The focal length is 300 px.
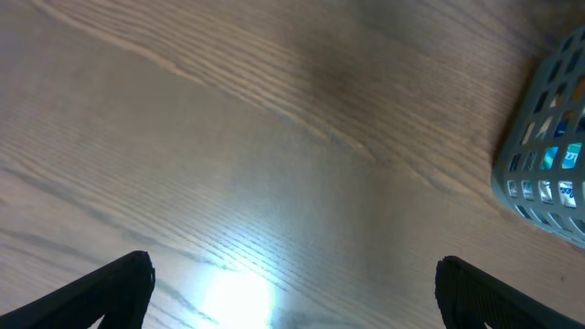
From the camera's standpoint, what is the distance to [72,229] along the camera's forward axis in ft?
1.141

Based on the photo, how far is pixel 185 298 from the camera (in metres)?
0.345

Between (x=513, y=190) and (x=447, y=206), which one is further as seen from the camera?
(x=447, y=206)

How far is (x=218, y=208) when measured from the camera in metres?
0.349

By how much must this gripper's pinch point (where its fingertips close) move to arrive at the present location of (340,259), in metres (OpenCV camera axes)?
(0.055, 0.076, 0.251)

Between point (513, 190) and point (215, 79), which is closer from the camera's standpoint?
point (513, 190)

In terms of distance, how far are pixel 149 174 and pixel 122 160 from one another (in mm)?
37

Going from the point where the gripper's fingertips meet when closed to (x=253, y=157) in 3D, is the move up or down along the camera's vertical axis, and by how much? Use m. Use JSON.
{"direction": "up", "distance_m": 0.042}

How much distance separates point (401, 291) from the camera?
0.345 meters

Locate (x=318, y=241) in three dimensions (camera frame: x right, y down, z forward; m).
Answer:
(0.028, 0.090, 0.347)

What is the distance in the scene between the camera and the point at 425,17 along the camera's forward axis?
0.359 metres

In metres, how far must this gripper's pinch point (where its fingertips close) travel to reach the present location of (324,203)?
0.257

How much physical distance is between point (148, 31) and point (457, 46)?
376mm

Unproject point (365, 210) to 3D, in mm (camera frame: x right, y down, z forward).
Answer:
(83, 54, 349)

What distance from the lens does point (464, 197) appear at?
0.350 metres

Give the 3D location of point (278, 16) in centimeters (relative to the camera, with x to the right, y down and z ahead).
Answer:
(-2.0, -18.0, 35.9)

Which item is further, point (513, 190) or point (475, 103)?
point (475, 103)

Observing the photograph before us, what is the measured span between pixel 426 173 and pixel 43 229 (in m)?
0.459

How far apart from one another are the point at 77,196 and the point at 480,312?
16.20 inches

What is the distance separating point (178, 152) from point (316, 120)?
168mm

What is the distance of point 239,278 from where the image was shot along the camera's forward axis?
345 millimetres

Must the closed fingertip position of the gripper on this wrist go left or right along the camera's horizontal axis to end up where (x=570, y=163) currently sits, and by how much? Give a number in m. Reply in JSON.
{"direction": "right", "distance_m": 0.215}

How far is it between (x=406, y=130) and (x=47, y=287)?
462 millimetres

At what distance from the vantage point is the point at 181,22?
35.8cm

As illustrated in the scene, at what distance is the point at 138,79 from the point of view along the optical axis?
355 millimetres
